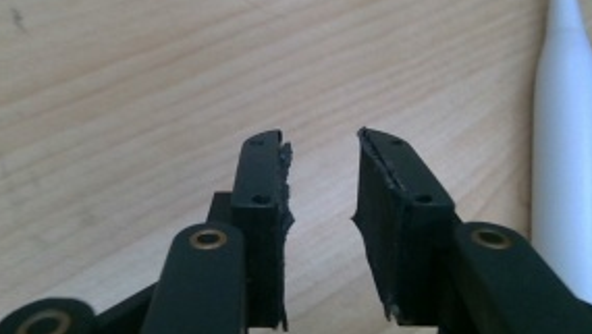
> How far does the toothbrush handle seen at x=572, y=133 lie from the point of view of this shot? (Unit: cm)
17.4
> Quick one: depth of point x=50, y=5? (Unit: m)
0.191
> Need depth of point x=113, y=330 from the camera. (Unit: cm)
6.5
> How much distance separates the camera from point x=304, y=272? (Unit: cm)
15.5
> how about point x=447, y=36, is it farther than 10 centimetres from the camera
Yes
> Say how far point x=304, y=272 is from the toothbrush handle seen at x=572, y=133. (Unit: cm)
11.4
